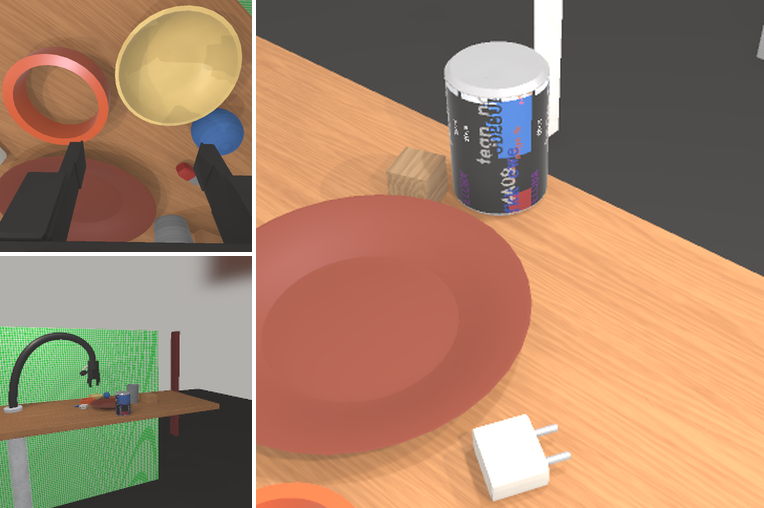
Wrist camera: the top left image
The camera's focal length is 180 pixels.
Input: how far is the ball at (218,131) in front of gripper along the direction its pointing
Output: Looks like 0.052 m.
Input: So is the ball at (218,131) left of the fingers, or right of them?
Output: For the ball at (218,131), it's right.
